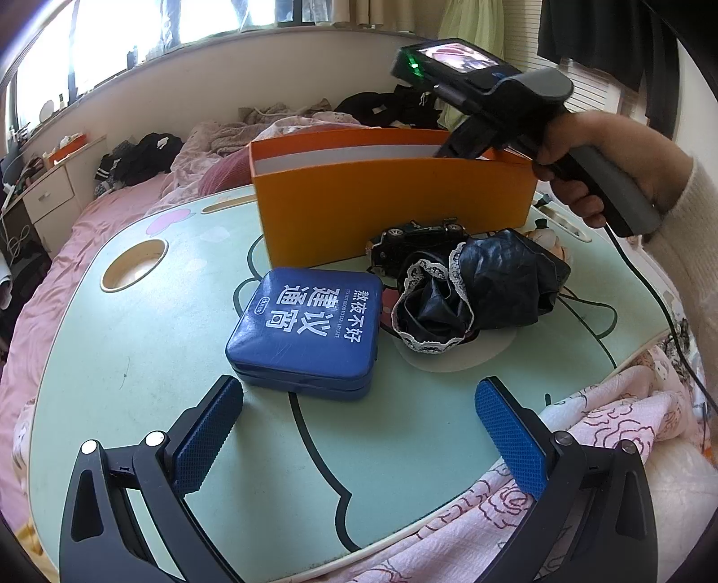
How far does the camera sit from the spot at pixel (x=435, y=395)? Answer in centimetres. Answer: ~11.8 centimetres
how much deeper in the frame is the spot at pixel (x=290, y=231) than the spot at pixel (x=280, y=490)
Answer in centimetres. Answer: ~7.6 centimetres
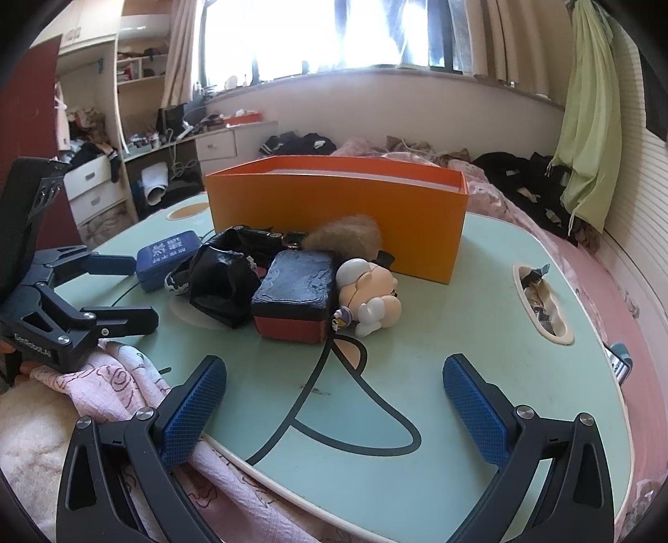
How far does the camera sit from the spot at pixel (x=473, y=419)? Answer in centimetres. Answer: ~7.5 centimetres
how much deeper in the frame is the spot at pixel (x=207, y=171) than the spot at pixel (x=144, y=315)
Answer in centimetres. Answer: ~132.0 centimetres
